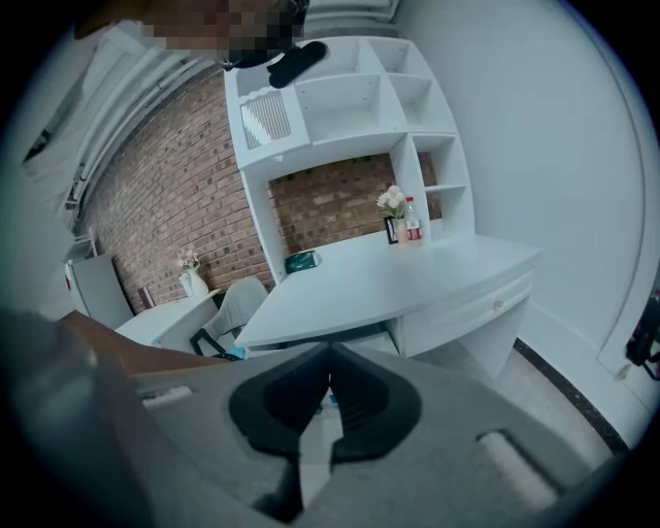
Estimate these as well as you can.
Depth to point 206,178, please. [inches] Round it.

31 inches.

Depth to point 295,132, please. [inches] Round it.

19 inches.

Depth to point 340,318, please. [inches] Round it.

13 inches.

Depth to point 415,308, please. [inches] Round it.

12 inches.

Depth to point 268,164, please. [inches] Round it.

22 inches.

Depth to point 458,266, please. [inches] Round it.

15 inches.

